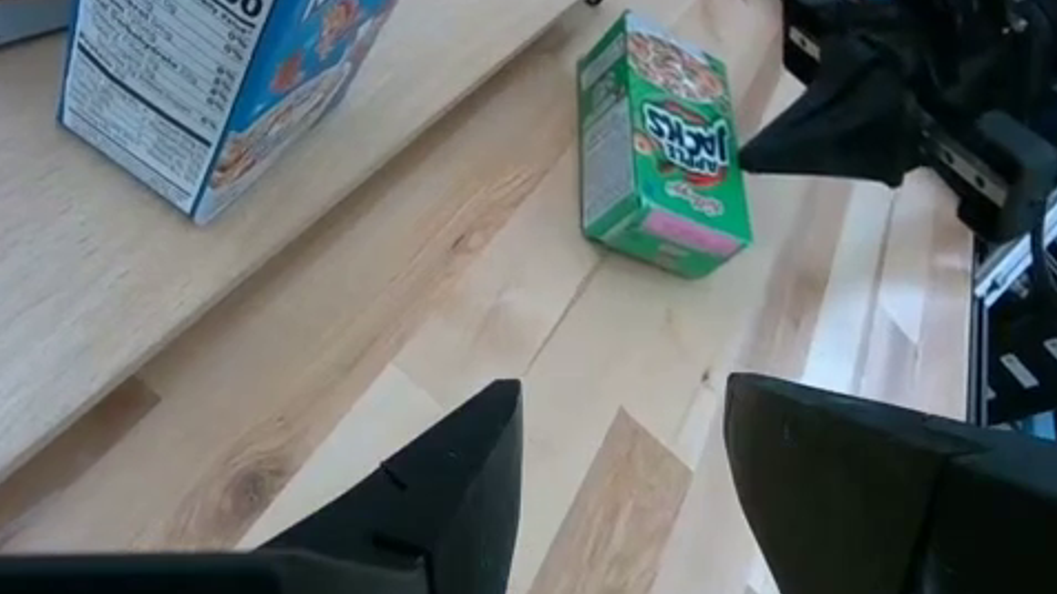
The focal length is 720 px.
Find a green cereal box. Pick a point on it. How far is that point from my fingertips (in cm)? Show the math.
Where the fingertips would meet: at (622, 411), depth ~ 11.0 cm
Green cereal box: at (661, 182), depth ~ 32.3 cm
Forward = object depth - fingertip depth = 32.3 - 11.0 = 21.3 cm
Right of the fingertips ~ 3.7 cm
Down from the fingertips ~ -6.5 cm
Distance = sqrt(forward**2 + right**2 + down**2) = sqrt(21.3**2 + 3.7**2 + (-6.5)**2) = 22.6 cm
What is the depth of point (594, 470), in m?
0.29
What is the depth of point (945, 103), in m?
0.33
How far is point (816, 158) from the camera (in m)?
0.36
